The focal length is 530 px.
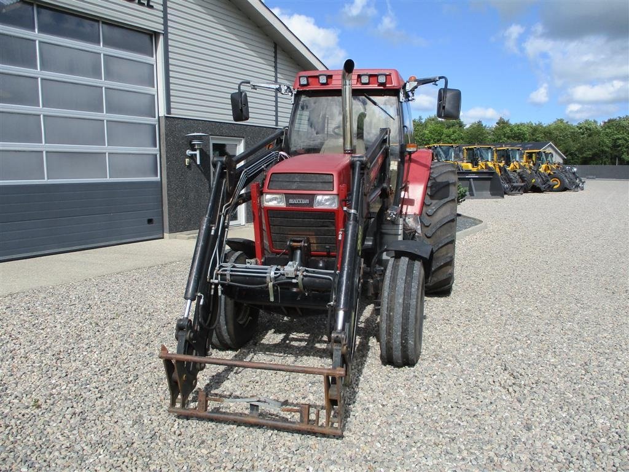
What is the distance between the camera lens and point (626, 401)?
379 centimetres

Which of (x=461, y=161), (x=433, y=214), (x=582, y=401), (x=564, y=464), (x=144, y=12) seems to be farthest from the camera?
(x=461, y=161)

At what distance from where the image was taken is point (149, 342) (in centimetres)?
493

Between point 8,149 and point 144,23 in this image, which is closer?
point 8,149

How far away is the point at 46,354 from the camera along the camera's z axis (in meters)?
4.61

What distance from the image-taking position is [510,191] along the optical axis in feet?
82.0

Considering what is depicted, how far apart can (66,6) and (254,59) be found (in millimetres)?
4722

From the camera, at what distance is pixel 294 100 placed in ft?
18.0

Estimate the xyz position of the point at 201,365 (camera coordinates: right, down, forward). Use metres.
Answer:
(-0.81, 0.93, 3.79)

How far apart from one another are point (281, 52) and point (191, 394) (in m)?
11.0

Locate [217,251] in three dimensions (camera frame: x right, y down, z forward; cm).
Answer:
(-75, 12, 409)

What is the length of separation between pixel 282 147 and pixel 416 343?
238cm

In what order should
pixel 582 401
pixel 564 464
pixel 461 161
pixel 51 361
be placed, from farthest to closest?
1. pixel 461 161
2. pixel 51 361
3. pixel 582 401
4. pixel 564 464

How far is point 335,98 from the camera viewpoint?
534cm

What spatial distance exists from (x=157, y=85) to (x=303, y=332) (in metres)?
7.06

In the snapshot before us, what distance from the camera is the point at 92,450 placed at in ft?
10.5

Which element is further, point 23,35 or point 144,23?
point 144,23

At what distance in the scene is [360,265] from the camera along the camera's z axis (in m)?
4.11

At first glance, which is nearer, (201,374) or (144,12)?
(201,374)

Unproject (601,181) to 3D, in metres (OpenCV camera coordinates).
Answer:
(24.25, -4.60, 44.72)

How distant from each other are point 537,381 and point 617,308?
2.68 m

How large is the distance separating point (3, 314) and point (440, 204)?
4871mm

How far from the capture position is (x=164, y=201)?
10508mm
